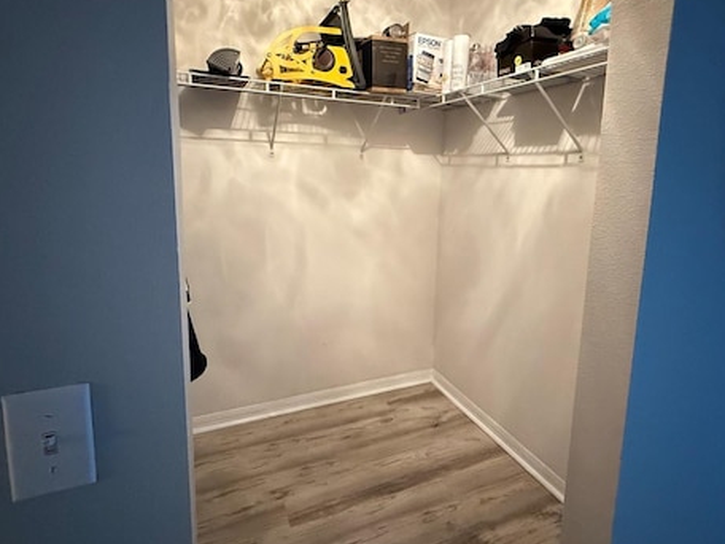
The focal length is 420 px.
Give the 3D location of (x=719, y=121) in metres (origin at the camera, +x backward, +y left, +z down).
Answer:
(-0.81, -0.76, -0.32)

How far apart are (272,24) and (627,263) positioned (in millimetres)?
2010

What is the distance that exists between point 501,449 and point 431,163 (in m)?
1.64

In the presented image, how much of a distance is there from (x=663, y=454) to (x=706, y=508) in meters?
0.32

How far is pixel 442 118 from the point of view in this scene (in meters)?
2.48

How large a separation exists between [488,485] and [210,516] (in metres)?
1.21

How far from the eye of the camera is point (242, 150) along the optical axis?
2.16m

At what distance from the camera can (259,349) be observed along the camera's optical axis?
245 cm

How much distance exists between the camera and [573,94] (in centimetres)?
164

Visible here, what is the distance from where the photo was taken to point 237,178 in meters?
2.19

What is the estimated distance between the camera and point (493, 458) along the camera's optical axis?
2.18m

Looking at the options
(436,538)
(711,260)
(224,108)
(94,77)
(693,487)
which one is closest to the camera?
(94,77)

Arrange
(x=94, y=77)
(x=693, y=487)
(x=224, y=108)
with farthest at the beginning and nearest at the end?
(x=224, y=108)
(x=693, y=487)
(x=94, y=77)

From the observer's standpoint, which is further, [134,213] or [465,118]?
[465,118]

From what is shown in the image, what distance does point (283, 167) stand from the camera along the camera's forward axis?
225 centimetres

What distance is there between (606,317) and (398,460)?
154cm

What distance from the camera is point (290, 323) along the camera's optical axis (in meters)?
2.48

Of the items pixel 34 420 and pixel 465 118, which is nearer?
pixel 34 420

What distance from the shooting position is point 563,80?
1.60 metres

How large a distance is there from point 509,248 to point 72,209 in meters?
1.92

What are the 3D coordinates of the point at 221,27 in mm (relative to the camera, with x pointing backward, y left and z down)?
(-1998, 679, -1197)

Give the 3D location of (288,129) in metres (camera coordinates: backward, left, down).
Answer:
(-2.21, 0.38, -0.77)
